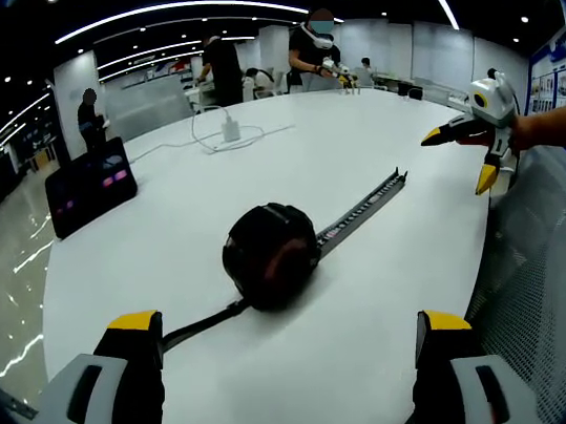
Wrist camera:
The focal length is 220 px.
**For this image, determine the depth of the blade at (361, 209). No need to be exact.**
Maybe 300 mm.

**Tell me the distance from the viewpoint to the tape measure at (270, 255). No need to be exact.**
Somewhere near 163 mm.

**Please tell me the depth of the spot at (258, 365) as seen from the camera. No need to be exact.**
Estimated at 159 mm.

